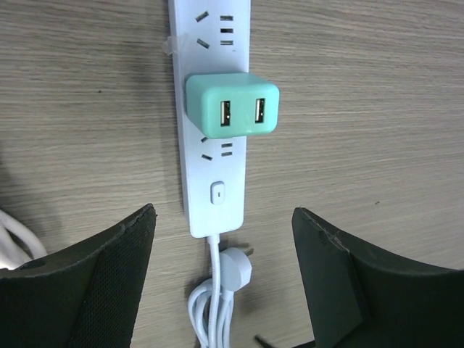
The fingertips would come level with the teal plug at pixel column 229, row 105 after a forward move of 3 centimeters.
